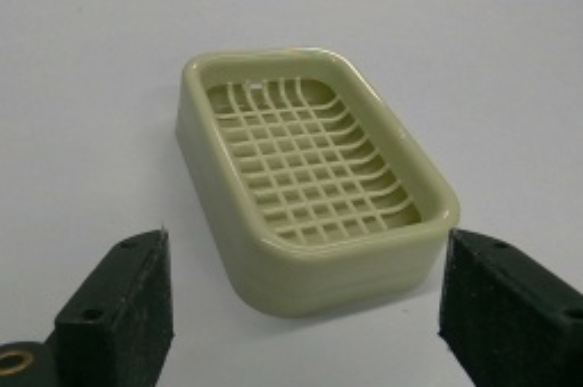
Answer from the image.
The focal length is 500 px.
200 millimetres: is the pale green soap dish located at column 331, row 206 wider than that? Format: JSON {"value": false}
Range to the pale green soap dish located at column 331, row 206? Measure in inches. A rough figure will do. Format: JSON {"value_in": 8}
